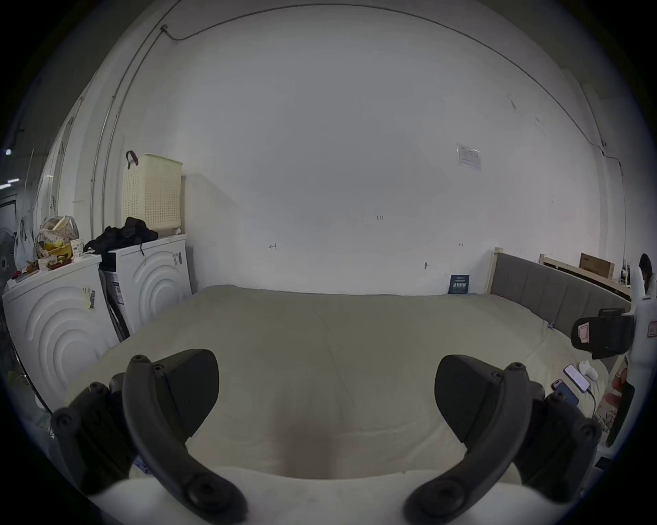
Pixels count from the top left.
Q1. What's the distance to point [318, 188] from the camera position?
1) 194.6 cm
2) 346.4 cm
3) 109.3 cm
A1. 3) 109.3 cm

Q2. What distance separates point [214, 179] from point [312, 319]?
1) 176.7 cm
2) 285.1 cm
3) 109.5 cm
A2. 3) 109.5 cm

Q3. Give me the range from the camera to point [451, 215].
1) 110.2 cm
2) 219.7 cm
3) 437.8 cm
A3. 1) 110.2 cm

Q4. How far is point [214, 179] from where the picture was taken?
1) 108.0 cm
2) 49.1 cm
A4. 1) 108.0 cm

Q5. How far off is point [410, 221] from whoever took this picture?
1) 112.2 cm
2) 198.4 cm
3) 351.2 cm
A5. 1) 112.2 cm

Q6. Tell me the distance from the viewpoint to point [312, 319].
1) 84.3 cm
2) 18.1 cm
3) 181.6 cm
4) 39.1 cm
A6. 1) 84.3 cm

